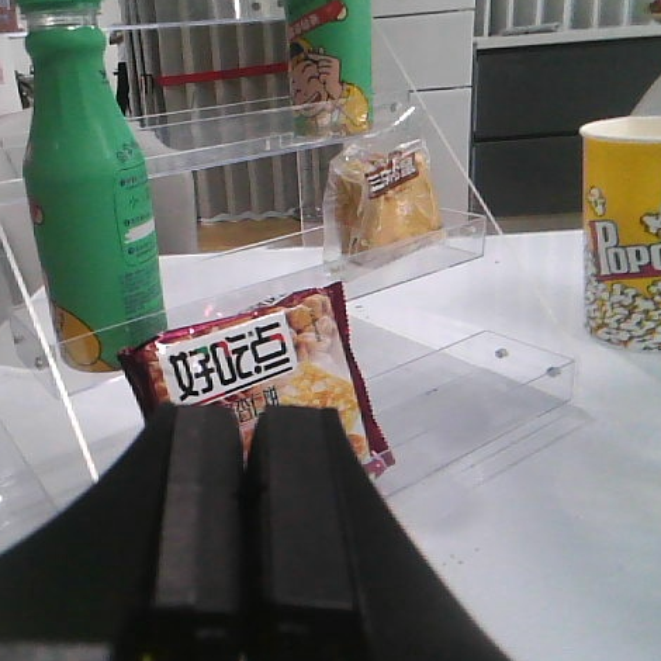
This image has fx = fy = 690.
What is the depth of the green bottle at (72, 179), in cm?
36.2
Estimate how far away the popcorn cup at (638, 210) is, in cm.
58.0
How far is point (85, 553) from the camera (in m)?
0.074
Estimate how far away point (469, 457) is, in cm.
45.6
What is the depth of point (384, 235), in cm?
49.6
